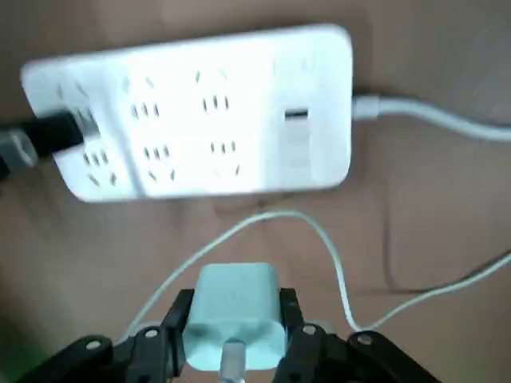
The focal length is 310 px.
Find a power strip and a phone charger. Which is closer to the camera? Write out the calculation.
Power strip: at (200, 112), depth ≈ 17.2 cm
Phone charger: at (233, 315), depth ≈ 12.2 cm
Comparison: 12.2 < 17.2
Closer to the camera: phone charger
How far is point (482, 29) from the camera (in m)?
0.169
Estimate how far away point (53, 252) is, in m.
0.267
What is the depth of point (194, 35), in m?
0.180
